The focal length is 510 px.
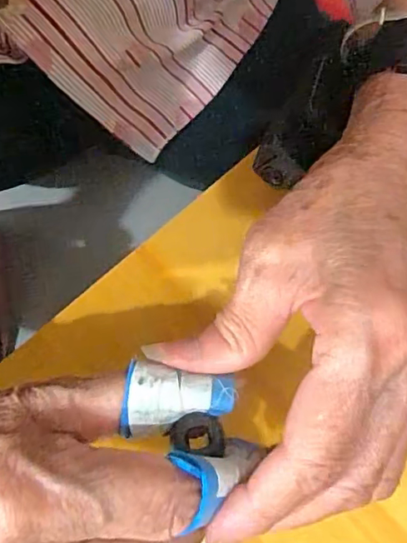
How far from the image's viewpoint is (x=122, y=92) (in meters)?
0.312

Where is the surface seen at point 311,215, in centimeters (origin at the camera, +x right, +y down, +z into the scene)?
(3.5, -1.8, 16.2)

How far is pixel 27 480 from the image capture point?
13.6cm

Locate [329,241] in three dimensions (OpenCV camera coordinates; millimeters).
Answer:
(38, -10, 155)

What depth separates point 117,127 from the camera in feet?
1.046

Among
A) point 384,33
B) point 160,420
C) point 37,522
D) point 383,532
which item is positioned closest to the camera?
point 37,522

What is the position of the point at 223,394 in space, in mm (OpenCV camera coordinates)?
(7, 39, 166)

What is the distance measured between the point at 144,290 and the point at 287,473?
0.153 metres

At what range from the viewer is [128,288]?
0.913ft

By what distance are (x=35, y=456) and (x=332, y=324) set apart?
0.088 meters

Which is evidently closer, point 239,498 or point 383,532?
point 239,498

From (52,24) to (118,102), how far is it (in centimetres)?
6.8

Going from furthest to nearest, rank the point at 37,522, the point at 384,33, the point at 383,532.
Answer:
the point at 383,532 > the point at 384,33 > the point at 37,522

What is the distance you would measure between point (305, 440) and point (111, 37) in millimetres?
229

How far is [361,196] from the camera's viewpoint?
159 mm

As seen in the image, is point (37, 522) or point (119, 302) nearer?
point (37, 522)

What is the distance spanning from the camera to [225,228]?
0.952 ft

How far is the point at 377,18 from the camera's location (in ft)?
0.639

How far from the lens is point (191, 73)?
1.086ft

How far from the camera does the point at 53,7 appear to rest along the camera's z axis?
0.247 meters

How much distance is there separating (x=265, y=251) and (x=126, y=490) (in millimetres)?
80

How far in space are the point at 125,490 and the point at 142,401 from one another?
0.030 meters
